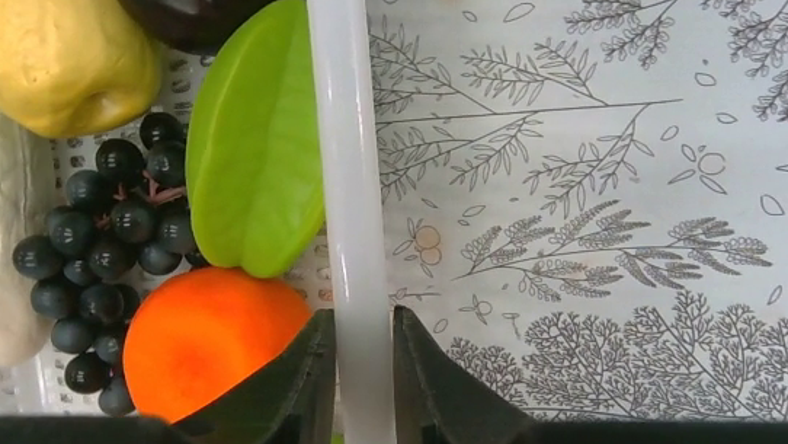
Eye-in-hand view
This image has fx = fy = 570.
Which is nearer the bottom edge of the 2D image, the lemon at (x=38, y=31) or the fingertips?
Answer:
The fingertips are closer to the bottom edge than the lemon at (x=38, y=31).
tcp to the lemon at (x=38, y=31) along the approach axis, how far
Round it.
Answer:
The lemon at (x=38, y=31) is 9 cm ahead.
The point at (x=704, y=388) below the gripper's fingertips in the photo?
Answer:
Yes.
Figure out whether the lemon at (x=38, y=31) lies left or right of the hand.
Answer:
Left, judging by the image.
